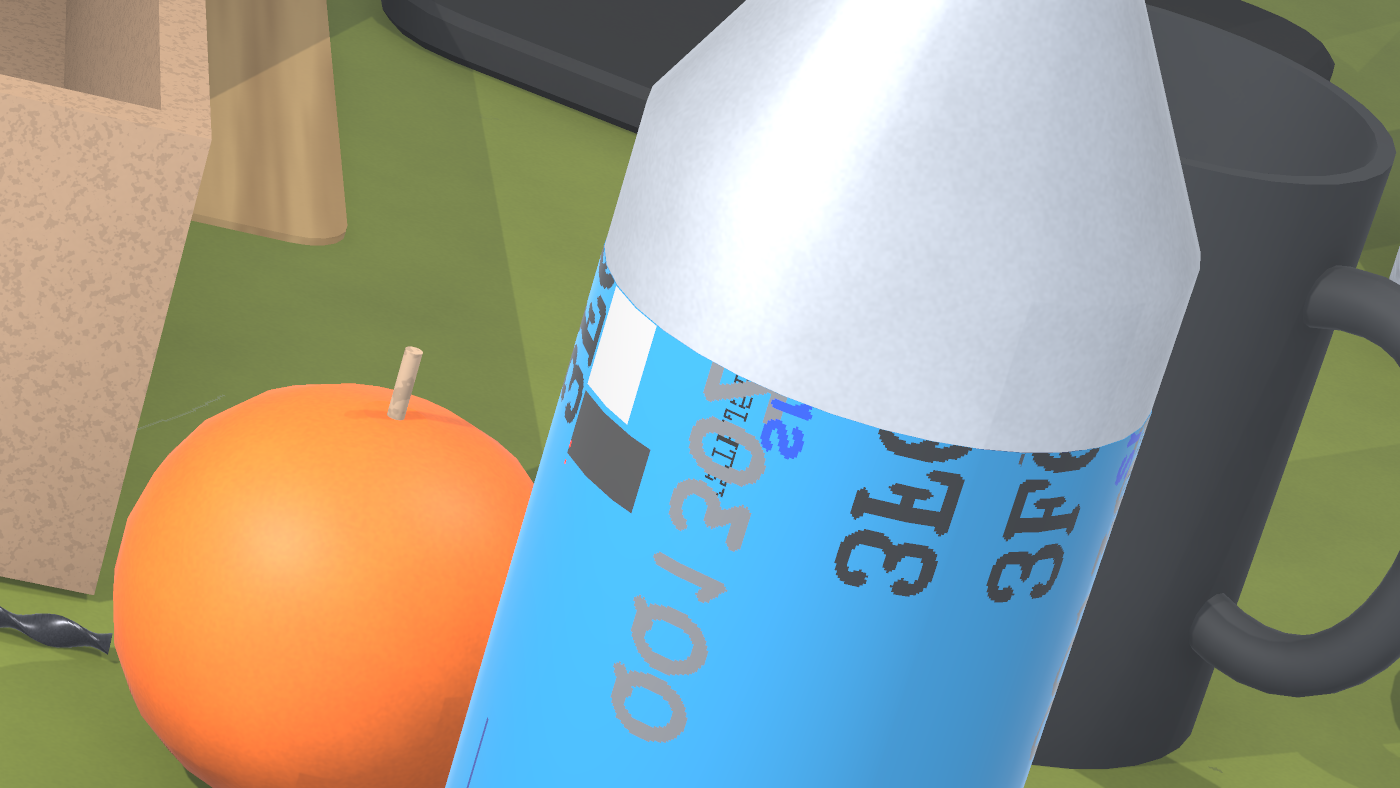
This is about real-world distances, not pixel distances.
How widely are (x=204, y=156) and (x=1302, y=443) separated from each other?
0.987 ft

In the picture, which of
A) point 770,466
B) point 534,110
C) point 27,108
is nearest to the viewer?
point 770,466

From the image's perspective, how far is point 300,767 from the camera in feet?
2.233

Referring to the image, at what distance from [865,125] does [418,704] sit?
0.136 metres

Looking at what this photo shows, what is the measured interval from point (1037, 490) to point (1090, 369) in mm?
16

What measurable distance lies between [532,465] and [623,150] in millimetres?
168

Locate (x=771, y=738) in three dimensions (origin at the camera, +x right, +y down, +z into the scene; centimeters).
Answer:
(0.9, 4.1, 59.8)

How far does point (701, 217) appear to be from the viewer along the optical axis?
58.6 centimetres

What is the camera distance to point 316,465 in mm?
681

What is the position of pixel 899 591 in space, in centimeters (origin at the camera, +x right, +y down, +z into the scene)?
(2.3, 2.3, 59.1)

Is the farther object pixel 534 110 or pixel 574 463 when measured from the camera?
pixel 534 110

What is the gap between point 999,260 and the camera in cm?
57.7

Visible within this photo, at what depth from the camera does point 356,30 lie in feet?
3.354

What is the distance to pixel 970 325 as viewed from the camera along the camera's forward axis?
578 millimetres

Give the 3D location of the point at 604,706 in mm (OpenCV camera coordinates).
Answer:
(-12, 38, 604)

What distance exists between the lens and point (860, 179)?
57.7 centimetres

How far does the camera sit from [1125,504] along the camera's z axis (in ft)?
2.539

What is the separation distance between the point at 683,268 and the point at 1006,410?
0.041 metres

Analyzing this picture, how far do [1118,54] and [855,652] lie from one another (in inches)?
3.03

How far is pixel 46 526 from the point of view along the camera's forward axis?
29.33 inches

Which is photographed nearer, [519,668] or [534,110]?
[519,668]

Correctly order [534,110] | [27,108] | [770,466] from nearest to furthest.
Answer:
[770,466] < [27,108] < [534,110]
